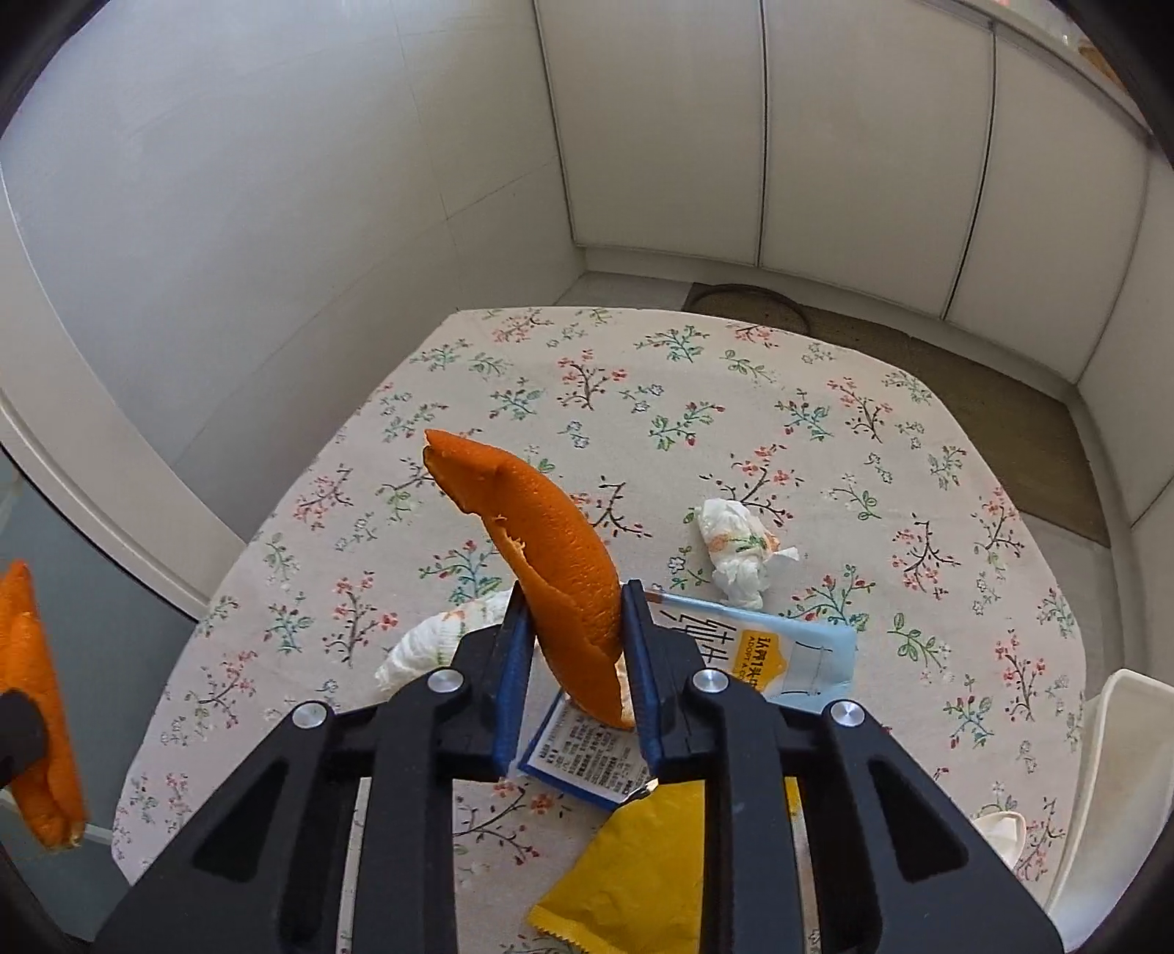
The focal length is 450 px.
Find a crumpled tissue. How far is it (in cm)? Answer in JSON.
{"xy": [738, 547], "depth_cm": 20.6}
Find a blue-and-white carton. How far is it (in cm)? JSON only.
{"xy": [793, 654], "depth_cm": 15.9}
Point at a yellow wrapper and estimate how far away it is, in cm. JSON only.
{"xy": [646, 867], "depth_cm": 13.2}
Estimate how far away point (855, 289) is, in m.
0.69
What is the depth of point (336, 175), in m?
0.36
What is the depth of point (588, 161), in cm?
71.3
